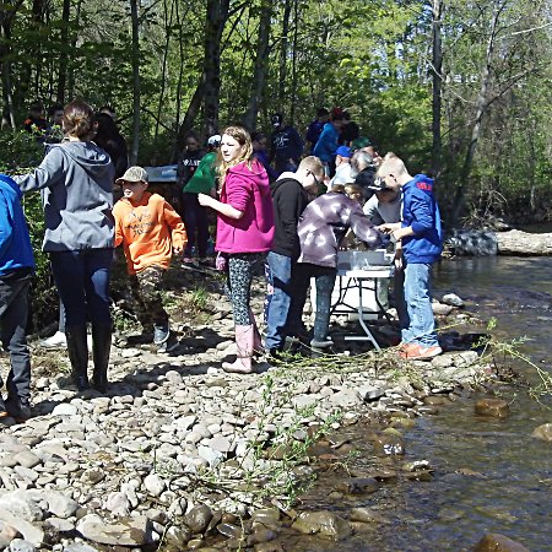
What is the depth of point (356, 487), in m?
5.879
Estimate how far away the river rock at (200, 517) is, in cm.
516.6
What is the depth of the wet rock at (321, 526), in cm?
527.0
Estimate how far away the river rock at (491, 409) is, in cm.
751.2
